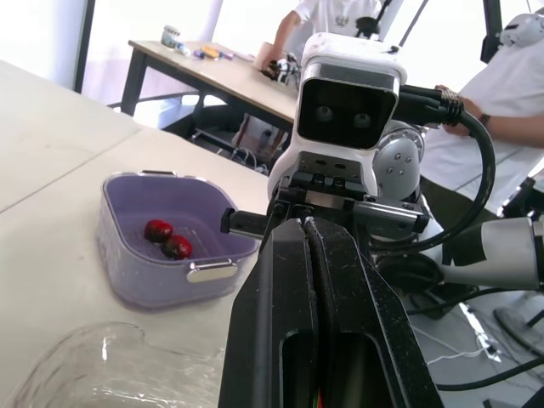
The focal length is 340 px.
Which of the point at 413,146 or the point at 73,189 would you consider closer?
the point at 413,146

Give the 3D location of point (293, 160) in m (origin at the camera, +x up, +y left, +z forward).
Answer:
(0.023, -0.011, 0.182)

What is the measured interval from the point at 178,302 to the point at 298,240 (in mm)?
287

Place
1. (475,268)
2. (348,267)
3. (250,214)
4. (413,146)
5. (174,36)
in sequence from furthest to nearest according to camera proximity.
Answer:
(174,36)
(475,268)
(413,146)
(250,214)
(348,267)

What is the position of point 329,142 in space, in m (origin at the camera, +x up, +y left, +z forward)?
(0.031, -0.028, 0.170)

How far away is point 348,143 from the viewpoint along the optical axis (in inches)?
6.58

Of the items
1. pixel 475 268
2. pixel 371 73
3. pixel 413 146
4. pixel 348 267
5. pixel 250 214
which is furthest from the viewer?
pixel 475 268

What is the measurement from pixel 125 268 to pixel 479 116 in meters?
1.04

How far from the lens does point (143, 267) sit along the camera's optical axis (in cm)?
28.1

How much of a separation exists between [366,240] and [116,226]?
0.22m

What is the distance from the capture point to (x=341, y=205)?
0.536 feet

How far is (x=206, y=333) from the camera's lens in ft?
1.07

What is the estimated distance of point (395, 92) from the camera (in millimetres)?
134

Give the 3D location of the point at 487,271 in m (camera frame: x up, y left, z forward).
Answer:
(-0.064, -0.201, 0.312)

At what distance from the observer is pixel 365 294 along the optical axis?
0.06m

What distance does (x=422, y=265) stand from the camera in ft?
1.07

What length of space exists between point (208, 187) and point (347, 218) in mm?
290

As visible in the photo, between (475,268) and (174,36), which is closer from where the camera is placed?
(475,268)

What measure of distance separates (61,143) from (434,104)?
1.746 ft

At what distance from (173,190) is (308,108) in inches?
11.84

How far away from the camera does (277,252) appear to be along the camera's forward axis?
0.07 metres

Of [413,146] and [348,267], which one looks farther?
[413,146]

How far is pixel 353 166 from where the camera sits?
17.0 cm
